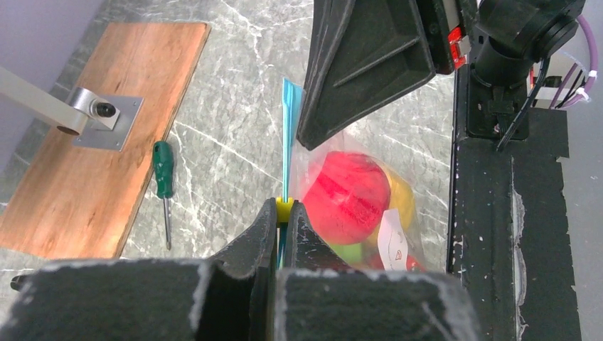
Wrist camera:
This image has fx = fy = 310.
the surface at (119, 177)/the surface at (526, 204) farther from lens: surface at (119, 177)
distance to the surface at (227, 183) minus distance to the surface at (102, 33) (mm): -182
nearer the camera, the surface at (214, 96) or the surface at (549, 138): surface at (549, 138)
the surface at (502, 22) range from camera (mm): 311
